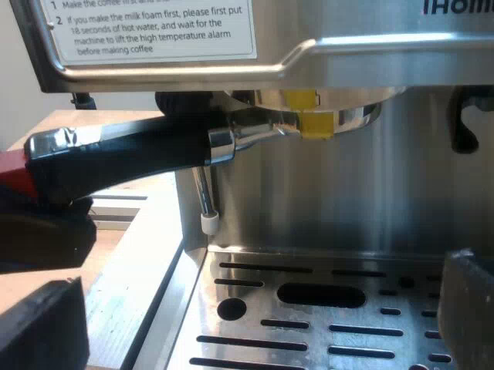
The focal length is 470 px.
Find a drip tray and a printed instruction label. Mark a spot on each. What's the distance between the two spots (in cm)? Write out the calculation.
Drip tray: pixel (265, 311), depth ~ 29.9 cm
Printed instruction label: pixel (95, 31), depth ~ 15.7 cm
Gap in the image plane ~ 14.2 cm
Depth gap = 29.9 - 15.7 = 14.2 cm
Total distance = sqrt(gap in the image plane**2 + depth gap**2) = sqrt(14.2**2 + 14.2**2) = 20.1 cm
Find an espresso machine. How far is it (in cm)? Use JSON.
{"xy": [325, 132], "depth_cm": 22.0}
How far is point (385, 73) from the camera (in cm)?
14.9
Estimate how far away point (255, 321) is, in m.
0.292
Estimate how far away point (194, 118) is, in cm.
21.8
